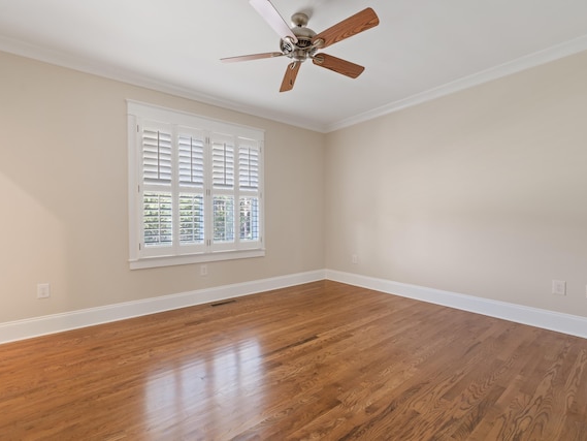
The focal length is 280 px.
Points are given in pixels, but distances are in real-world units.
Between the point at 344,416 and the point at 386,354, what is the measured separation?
0.86 metres

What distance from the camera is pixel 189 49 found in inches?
104

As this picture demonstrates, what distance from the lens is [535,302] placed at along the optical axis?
115 inches

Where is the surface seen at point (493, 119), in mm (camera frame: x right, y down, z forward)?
(2204, -1116, 3167)

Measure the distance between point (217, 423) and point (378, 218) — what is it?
3481mm

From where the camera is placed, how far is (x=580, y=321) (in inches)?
105

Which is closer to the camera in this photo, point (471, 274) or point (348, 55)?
point (348, 55)

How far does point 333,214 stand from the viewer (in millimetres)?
5027

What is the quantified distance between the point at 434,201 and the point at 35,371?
14.1 ft

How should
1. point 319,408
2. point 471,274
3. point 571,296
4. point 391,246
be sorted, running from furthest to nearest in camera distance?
1. point 391,246
2. point 471,274
3. point 571,296
4. point 319,408

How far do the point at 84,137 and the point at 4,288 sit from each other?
1.58 metres

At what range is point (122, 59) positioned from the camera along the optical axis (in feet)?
9.19

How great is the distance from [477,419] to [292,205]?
3.53 metres

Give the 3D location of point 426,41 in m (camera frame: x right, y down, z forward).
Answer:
(1.19, -1.60, 2.56)

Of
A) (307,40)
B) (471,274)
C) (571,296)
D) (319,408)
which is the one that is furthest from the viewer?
(471,274)

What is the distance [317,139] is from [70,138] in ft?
11.5

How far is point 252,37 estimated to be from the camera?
250 cm

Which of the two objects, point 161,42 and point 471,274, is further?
point 471,274

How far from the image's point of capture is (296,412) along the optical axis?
161 cm

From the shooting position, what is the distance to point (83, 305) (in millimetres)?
2863

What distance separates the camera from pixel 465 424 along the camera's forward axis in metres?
1.54

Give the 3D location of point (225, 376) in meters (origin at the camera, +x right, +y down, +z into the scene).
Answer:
(-0.48, 1.09, 1.98)

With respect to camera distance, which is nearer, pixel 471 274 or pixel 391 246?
pixel 471 274
